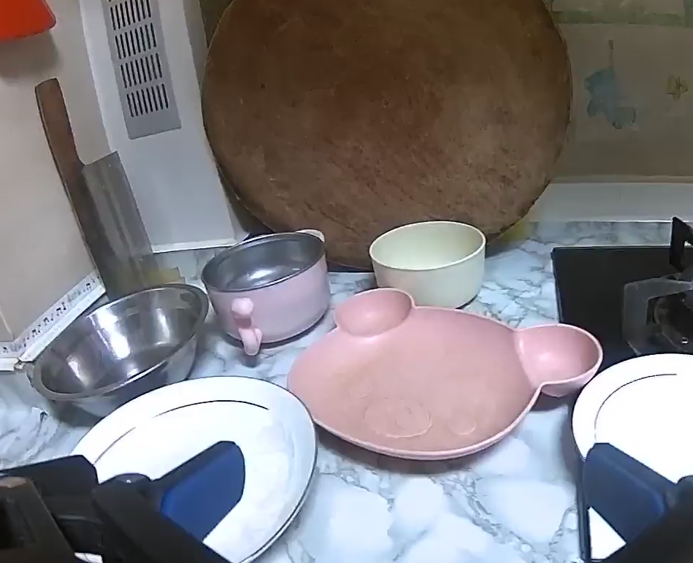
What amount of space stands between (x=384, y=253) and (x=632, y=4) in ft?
1.383

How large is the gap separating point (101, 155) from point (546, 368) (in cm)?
55.2

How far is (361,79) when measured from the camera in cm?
51.5

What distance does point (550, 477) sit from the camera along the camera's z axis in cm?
31.6

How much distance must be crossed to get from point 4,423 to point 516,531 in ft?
1.678

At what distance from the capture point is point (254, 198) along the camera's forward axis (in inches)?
23.82

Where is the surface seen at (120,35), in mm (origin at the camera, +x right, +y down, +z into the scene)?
(-273, -289, 556)

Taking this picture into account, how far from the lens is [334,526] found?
0.317 m

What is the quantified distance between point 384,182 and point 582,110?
0.268 m

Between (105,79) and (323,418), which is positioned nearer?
(323,418)

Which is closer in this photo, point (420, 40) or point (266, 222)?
point (420, 40)

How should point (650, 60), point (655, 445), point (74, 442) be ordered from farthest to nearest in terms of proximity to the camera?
point (650, 60) → point (74, 442) → point (655, 445)

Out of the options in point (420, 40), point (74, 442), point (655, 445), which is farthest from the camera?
point (420, 40)

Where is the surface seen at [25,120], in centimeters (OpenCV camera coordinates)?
(-34.6, -17.4, 48.9)

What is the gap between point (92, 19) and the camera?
1.811 ft

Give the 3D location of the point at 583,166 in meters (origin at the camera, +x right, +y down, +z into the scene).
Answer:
(0.293, -0.150, 0.630)

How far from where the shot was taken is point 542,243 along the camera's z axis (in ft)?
2.041

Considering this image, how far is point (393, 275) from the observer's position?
50.5 centimetres

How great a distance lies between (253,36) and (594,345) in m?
0.431

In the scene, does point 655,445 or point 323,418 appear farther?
point 323,418

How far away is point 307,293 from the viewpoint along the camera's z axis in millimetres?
502

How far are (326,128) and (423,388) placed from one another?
0.288 metres

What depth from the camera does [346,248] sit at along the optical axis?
616 mm
